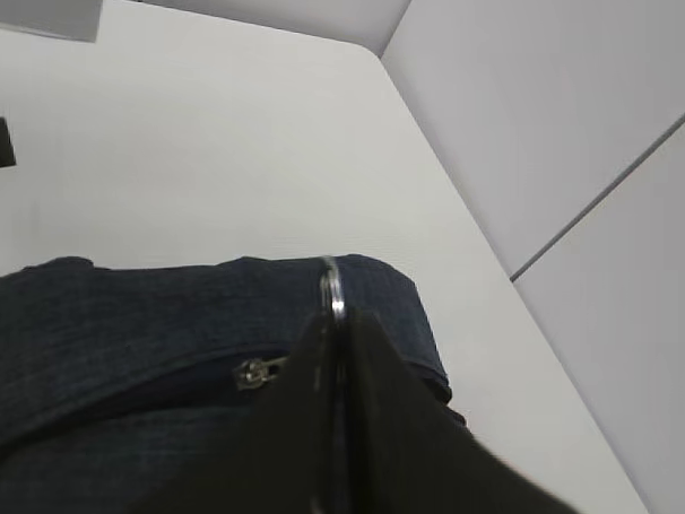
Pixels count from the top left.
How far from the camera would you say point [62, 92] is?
about 20.0 inches
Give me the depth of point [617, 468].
about 19.6 inches
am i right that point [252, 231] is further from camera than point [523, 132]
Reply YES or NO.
NO
